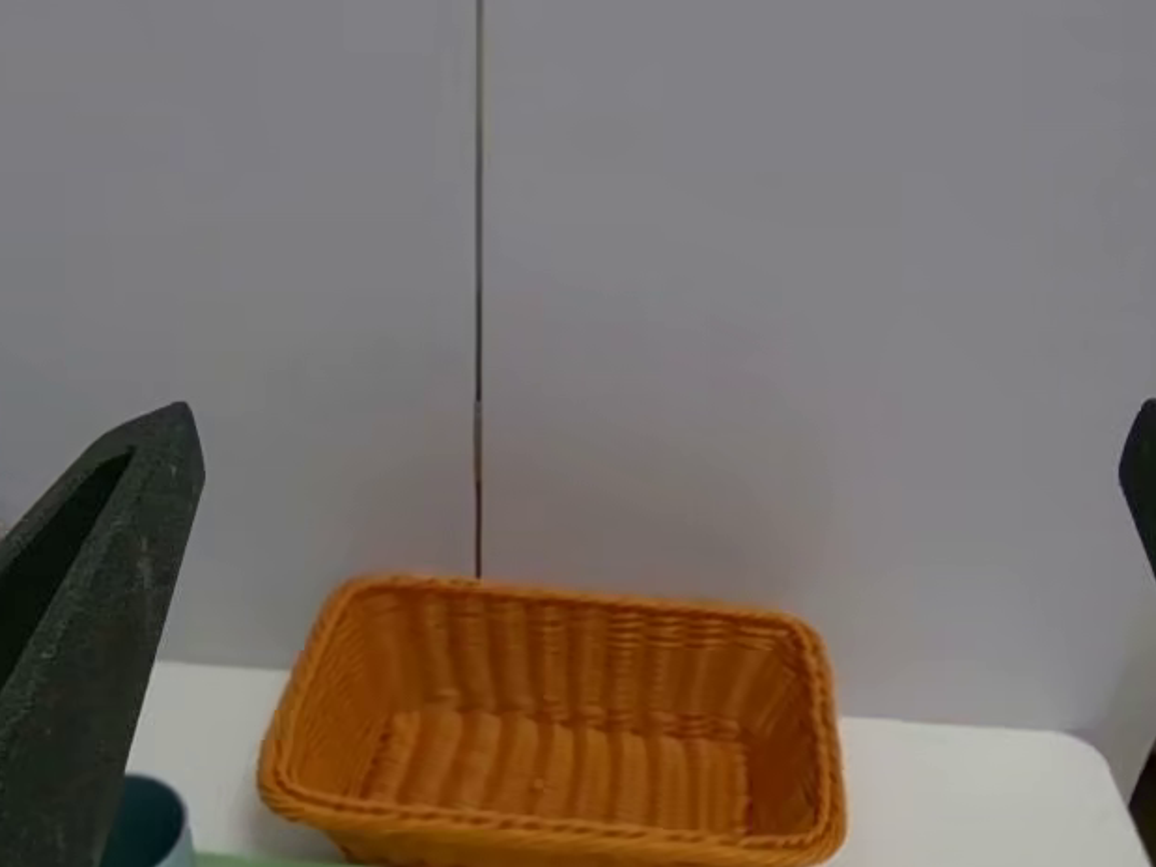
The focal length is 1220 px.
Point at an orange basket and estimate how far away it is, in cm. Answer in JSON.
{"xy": [557, 739], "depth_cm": 73.8}
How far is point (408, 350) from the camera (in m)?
0.658
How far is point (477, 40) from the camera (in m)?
0.561
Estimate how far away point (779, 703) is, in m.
0.714
